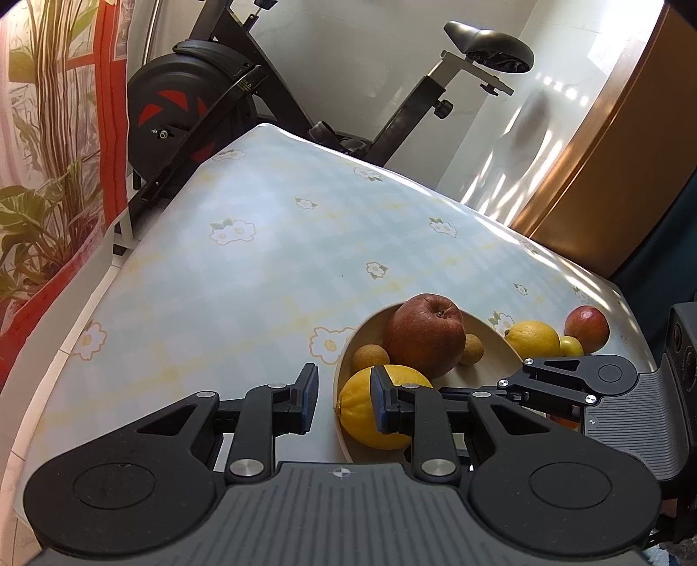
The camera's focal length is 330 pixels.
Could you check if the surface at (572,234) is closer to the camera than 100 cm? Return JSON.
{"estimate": true}

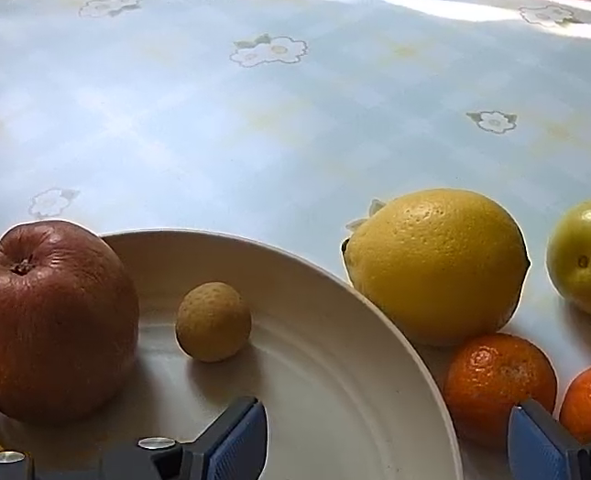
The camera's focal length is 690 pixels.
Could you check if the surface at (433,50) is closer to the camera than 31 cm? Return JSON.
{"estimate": false}

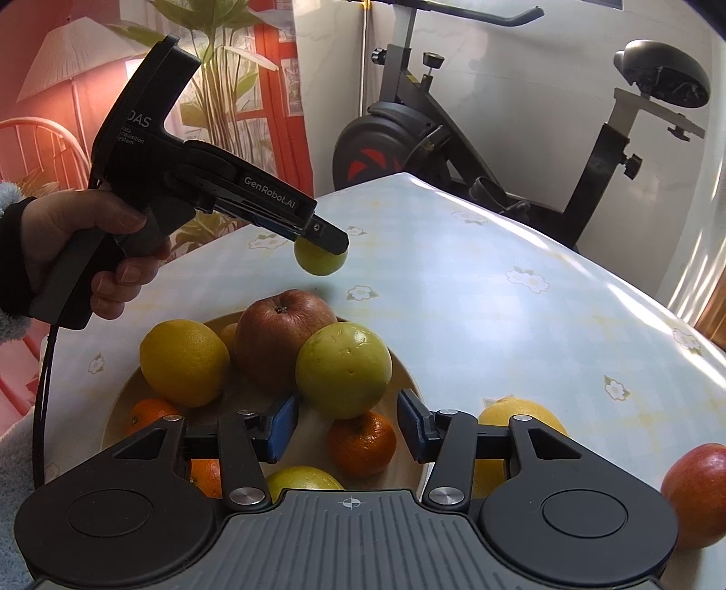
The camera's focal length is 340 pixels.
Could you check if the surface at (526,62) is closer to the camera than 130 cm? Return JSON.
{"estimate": true}

